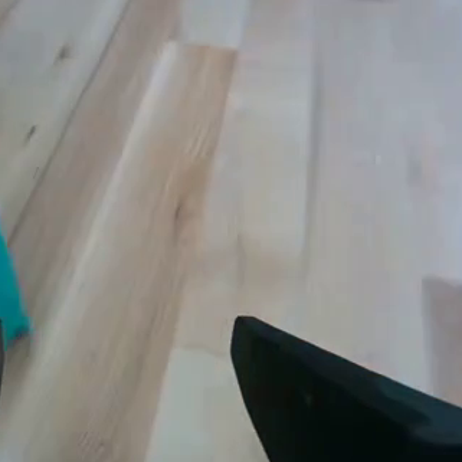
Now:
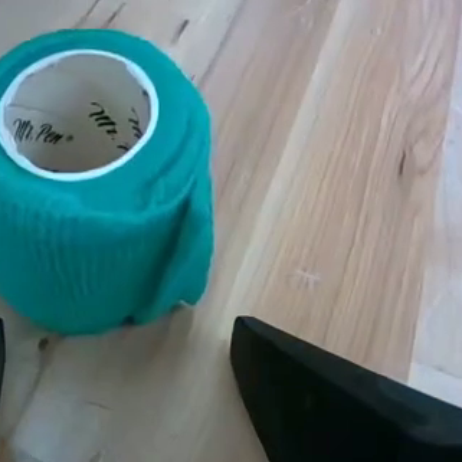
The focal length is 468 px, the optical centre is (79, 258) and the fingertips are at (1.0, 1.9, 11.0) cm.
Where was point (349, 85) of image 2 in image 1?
[145, 161]
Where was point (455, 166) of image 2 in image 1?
[213, 209]
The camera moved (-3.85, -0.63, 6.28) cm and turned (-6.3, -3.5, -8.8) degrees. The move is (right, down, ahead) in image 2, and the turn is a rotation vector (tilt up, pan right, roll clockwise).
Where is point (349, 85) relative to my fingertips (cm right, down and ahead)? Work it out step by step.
Same point in image 1: (145, 161)
Lens distortion: small
With the camera's turn undone = (145, 161) rotated by (6.3, 3.5, 8.8) degrees = (195, 119)
Parallax in x = 195 - 349 = -154 px
Pixels from centre = 195 - 79 = 116 px
Depth = (focal length * move right - pixels from centre * move ahead) / parallax = (468 * (-3.85) - 116 * 6.28) / (-154) = (-1801.8 - 728.48) / (-154) = -2530.28 / (-154) = 16.4 cm
Right of the camera = (x - centre x) * depth / focal length = (349 - 79) * 16.4 / 468 = 9.5 cm
Down from the camera = (y - centre y) * depth / focal length = (85 - 258) * 16.4 / 468 = -6.1 cm
Offset = (right, down, depth) - fingertips = (9.5, -6.1, 16.4) - (1.0, 1.9, 11.0) = (8.5, -8.0, 5.4) cm
Between the fingers? no
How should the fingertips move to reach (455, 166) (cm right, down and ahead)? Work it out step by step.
Same point in image 1: (213, 209)
Lens distortion: small
With the camera's turn undone = (213, 209) rotated by (6.3, 3.5, 8.8) degrees = (257, 179)
Parallax in x = 257 - 455 = -198 px
Pixels from centre = 257 - 79 = 178 px
Depth = (focal length * move right - pixels from centre * move ahead) / parallax = (468 * (-3.85) - 178 * 6.28) / (-198) = (-1801.8 - 1117.84) / (-198) = -2919.64 / (-198) = 14.7 cm
Right of the camera ~ 12.0 cm
Down from the camera ~ -2.9 cm
Offset = (right, down, depth) - fingertips = (12.0, -2.9, 14.7) - (1.0, 1.9, 11.0) = (11.0, -4.8, 3.7) cm
Between the fingers? no
